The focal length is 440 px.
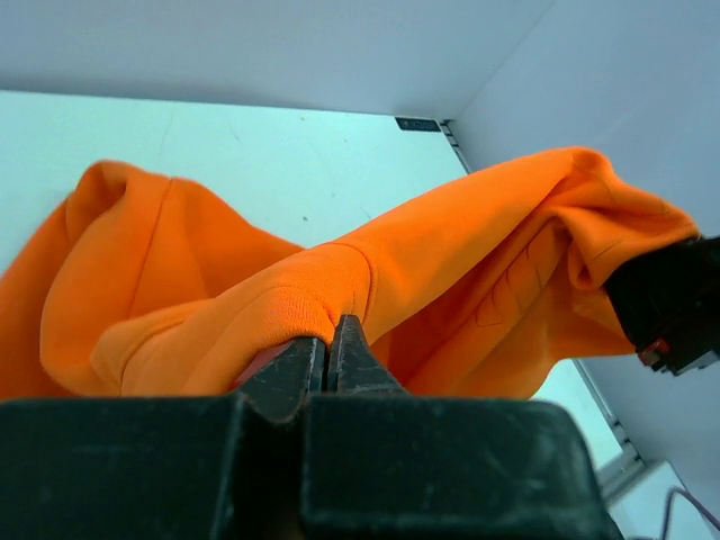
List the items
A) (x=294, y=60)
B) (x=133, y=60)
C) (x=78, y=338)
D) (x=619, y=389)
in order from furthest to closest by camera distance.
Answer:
(x=619, y=389) → (x=294, y=60) → (x=133, y=60) → (x=78, y=338)

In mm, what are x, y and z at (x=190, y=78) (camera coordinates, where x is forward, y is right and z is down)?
(629, -231, -282)

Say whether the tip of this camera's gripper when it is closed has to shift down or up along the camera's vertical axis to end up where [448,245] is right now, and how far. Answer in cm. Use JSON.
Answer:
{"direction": "up", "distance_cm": 3.0}

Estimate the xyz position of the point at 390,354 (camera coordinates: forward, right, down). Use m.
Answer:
(0.296, 0.026, 0.054)

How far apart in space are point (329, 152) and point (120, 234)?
403 millimetres

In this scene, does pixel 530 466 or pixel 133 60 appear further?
pixel 133 60

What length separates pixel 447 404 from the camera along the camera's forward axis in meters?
0.034

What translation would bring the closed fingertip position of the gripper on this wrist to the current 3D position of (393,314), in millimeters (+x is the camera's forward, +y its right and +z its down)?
(43, 23, 1)

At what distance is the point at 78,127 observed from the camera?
21.75 inches

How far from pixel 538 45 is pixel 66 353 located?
2.827ft

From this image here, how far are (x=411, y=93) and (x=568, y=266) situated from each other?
2.165 feet

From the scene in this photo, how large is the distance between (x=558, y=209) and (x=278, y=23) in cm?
51.4

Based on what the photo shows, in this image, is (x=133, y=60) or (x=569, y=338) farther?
(x=133, y=60)

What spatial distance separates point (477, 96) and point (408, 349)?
77.9 cm

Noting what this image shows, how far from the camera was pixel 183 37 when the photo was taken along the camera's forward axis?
1.873ft

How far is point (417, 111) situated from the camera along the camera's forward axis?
0.892 metres

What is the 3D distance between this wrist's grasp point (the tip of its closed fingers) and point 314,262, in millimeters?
22

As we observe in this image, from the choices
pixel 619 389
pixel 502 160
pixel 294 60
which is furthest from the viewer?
pixel 502 160

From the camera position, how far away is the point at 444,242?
208 millimetres

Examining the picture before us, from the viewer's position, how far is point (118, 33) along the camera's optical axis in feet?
1.754

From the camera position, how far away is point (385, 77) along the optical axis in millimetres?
771

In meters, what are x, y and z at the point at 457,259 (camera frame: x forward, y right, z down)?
(0.217, 0.052, -0.007)

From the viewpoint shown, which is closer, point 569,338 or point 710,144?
point 569,338

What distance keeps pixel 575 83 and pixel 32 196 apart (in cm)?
81.8

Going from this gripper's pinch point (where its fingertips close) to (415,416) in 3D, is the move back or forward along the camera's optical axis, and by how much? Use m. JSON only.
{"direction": "back", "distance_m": 0.116}

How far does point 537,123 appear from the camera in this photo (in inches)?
32.06

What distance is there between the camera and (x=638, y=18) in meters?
0.657
